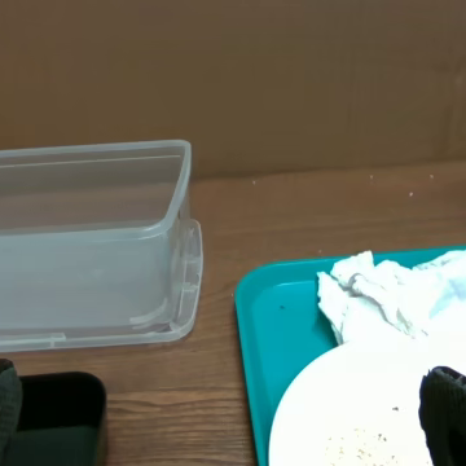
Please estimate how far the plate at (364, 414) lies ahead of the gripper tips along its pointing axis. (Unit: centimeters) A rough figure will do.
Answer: Roughly 11 cm ahead of the tips.
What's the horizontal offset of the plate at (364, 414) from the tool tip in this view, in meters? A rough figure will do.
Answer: For the plate at (364, 414): 0.09 m to the right.
